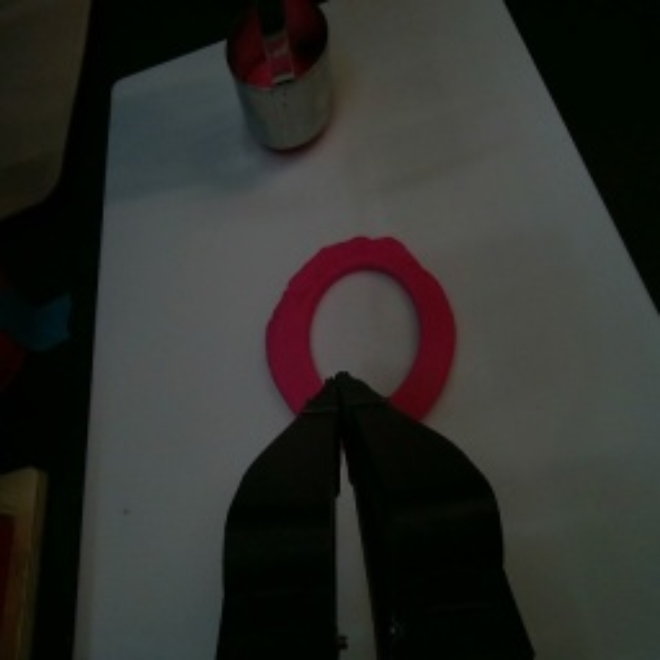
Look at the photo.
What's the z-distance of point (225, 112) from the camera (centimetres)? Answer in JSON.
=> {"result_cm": 27.8}
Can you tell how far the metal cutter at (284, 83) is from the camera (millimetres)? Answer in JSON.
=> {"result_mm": 226}
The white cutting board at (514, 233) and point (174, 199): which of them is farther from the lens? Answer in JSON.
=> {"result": "point (174, 199)"}
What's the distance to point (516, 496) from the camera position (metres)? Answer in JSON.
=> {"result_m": 0.171}
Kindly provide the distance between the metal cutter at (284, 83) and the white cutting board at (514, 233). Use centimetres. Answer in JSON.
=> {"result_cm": 14.0}
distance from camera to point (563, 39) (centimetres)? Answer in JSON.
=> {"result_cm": 25.4}
